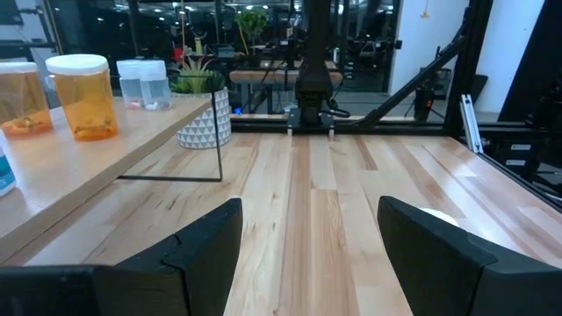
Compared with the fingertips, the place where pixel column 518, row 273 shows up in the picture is lower.
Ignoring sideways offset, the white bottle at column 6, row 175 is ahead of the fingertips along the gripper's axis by 6.2 centimetres.
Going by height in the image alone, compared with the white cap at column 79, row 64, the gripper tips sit lower.
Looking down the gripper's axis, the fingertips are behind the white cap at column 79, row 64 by 16.5 centimetres.
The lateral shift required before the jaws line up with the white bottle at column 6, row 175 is 18.0 centimetres to the left.
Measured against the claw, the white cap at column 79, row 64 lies left.
